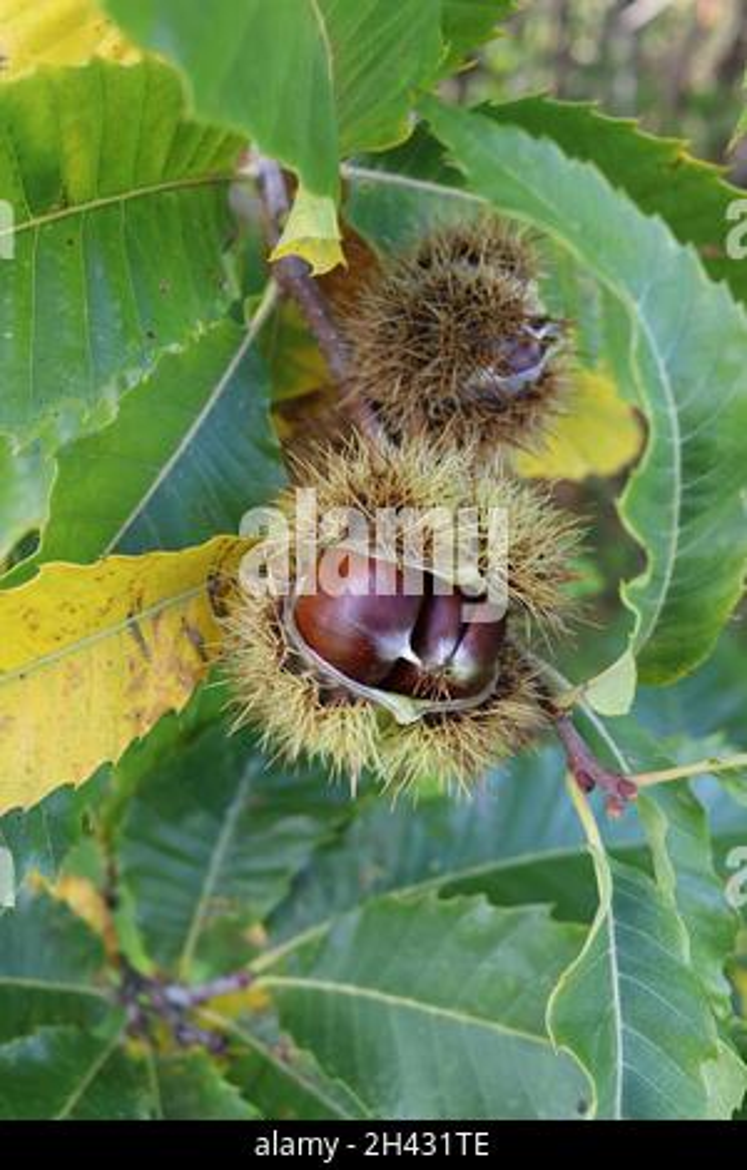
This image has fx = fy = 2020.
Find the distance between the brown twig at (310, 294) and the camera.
about 16.7 in

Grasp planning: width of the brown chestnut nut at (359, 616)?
about 1.0 in

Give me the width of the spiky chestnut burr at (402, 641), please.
about 2.6 in

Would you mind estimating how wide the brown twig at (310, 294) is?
about 0.2 in

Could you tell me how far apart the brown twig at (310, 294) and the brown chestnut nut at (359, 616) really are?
about 3.5 in

